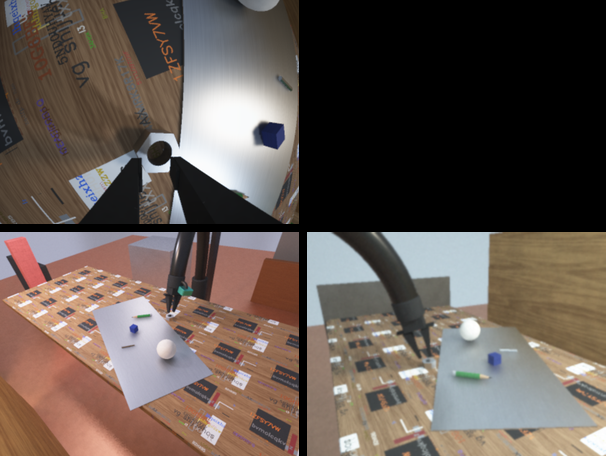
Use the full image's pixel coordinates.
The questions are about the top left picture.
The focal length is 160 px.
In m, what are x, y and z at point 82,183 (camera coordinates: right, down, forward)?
(-0.058, 0.061, 0.117)

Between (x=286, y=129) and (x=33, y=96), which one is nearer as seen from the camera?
(x=33, y=96)

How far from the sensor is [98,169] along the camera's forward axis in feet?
0.40

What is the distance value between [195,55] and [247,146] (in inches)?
5.00

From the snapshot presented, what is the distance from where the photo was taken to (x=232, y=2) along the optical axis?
0.15 metres

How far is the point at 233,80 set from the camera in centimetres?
15.4

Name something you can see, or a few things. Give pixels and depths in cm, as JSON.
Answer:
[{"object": "nut", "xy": [164, 157], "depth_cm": 12.9}, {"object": "block", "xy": [273, 135], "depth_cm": 15.8}]

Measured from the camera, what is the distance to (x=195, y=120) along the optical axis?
0.14m

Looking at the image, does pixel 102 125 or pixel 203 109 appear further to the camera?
pixel 203 109

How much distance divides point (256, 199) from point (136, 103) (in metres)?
0.26

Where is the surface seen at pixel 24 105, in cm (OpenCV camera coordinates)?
(-10.1, -0.7, 9.9)

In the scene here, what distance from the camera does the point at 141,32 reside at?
124 mm

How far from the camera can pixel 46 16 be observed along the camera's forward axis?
3.87 inches

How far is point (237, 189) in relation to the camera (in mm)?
172

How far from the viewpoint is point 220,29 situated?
0.478 feet

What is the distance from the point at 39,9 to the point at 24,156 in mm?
130

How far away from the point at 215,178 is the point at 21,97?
0.21 metres
